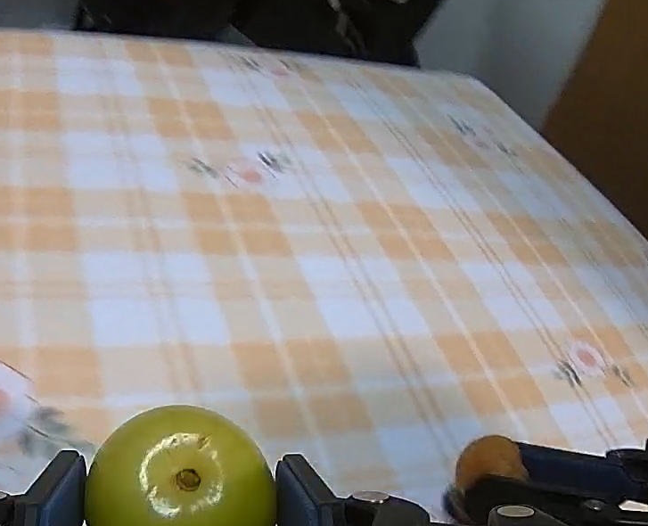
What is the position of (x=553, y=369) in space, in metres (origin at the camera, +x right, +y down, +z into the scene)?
(0.127, 0.055, 0.346)

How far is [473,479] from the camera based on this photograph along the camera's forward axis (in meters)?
0.23

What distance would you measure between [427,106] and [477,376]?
1.036ft

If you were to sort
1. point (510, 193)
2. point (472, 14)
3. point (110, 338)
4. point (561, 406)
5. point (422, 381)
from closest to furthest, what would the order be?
1. point (110, 338)
2. point (422, 381)
3. point (561, 406)
4. point (510, 193)
5. point (472, 14)

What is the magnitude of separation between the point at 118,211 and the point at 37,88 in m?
0.13

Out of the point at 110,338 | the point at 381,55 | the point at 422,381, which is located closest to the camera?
the point at 110,338

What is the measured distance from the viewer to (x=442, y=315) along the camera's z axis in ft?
1.13

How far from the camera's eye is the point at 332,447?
0.26 metres

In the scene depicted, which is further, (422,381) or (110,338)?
(422,381)

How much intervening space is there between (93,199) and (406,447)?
7.50 inches

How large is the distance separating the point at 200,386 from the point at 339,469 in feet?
0.21

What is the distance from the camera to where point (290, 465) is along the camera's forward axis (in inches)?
5.45

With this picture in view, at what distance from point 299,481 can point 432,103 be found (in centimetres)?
49.7

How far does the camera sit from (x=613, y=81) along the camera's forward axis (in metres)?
0.82

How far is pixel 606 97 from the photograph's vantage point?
836 millimetres

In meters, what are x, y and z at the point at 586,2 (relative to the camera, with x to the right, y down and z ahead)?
(0.597, -0.562, 1.300)

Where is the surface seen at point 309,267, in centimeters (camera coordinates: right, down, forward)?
(-0.7, 0.2, 33.6)

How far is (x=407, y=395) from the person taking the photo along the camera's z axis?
0.956ft

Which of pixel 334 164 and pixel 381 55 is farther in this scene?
pixel 381 55

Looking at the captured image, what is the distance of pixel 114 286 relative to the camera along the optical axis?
0.910 feet

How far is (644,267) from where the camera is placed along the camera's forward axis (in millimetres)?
494

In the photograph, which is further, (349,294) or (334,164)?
(334,164)

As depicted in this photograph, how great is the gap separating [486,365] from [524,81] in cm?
126.4
